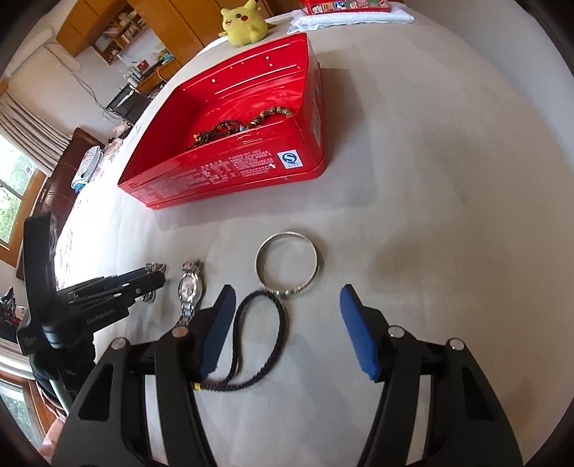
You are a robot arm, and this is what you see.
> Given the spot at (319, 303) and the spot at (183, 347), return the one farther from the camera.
The spot at (319, 303) sits farther back.
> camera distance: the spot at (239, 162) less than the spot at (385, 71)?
yep
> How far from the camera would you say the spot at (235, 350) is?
Around 14.8 centimeters.
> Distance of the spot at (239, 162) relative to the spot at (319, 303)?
That's roughly 12.6 centimeters.
